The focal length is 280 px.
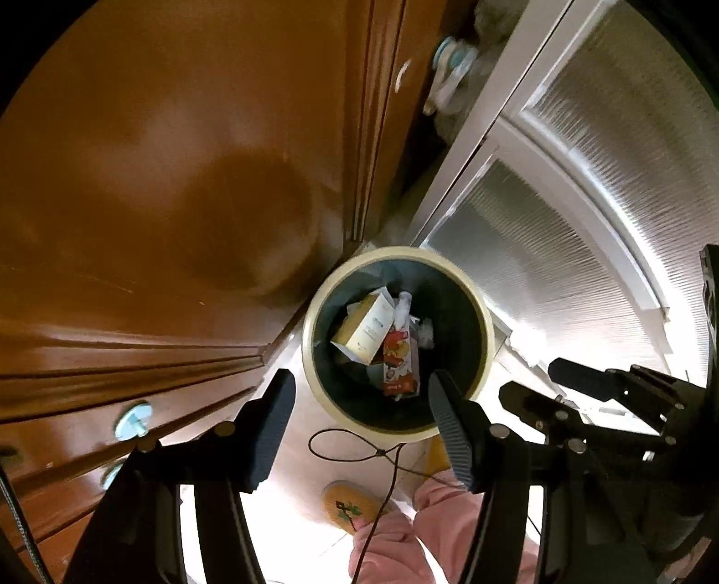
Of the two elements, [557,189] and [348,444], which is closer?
[557,189]

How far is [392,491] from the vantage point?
1.592 feet

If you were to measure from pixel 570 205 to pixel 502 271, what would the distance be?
20.1 centimetres

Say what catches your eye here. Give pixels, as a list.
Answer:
- thin black cord (360, 452)
- small white dropper bottle (402, 308)
- brown wooden cabinet (155, 178)
- red printed pack (399, 361)

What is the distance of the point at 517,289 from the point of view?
39.3 centimetres

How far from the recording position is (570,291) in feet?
0.960

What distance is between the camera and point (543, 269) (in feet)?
1.017

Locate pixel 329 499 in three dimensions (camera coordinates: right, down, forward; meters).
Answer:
(-0.061, 0.421, 0.455)

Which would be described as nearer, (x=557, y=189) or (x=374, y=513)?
(x=557, y=189)

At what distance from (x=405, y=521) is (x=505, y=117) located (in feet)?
1.899

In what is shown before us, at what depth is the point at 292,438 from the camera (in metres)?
0.499

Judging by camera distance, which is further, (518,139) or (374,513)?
(374,513)

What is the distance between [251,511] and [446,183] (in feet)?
2.428

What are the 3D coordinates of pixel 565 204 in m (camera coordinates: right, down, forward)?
(0.194, -0.085, 0.203)

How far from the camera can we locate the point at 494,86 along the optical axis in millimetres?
155

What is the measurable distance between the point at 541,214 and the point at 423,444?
483mm

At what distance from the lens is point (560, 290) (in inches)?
12.20

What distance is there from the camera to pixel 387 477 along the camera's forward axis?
0.495 metres
